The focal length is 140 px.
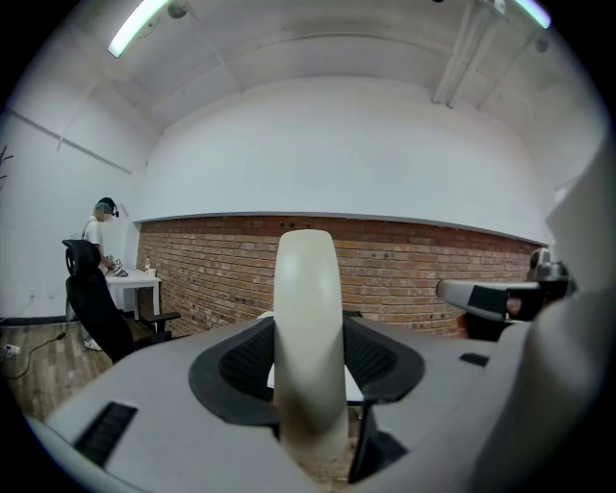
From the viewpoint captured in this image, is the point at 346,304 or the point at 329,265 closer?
the point at 329,265

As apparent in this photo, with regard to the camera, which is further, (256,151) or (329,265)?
(256,151)

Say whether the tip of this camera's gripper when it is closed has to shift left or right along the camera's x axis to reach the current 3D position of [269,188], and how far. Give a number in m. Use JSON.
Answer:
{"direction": "left", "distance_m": 0.265}

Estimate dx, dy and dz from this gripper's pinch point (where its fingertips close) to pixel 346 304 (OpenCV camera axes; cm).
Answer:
(24.8, 32.9, 79.0)

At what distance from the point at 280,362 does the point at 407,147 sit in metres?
1.25

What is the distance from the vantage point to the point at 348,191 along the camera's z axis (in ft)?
2.74

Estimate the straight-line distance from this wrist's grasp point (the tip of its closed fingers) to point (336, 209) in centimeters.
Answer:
79.5

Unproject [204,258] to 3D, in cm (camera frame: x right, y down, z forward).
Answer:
(-91.2, 10.5, 112.4)

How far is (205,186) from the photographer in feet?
3.44

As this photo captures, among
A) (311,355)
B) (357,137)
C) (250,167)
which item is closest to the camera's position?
(311,355)

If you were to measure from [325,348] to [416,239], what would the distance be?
108.2cm

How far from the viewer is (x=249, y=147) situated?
3.312 ft

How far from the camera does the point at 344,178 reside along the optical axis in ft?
2.77

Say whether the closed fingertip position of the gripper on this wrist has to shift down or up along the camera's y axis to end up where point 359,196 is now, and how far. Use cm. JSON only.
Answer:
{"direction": "up", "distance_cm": 35.3}

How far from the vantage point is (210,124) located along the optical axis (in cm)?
118.9

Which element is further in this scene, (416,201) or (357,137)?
(357,137)

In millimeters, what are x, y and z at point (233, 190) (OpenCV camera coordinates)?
(-559, -425, 982)

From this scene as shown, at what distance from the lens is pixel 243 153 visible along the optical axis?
1.01 m

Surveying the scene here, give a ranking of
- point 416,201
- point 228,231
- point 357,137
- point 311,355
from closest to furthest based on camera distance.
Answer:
1. point 311,355
2. point 416,201
3. point 357,137
4. point 228,231

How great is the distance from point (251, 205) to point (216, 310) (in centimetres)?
91.4

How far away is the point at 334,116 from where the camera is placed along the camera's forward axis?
0.91m

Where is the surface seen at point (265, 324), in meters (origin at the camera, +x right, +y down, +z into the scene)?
(-0.032, 0.058, 0.098)

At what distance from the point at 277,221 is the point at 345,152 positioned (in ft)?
2.22

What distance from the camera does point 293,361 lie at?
9.3 centimetres

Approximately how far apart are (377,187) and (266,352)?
95.5 centimetres

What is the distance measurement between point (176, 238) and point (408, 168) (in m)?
2.13

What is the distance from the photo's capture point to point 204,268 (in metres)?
1.11
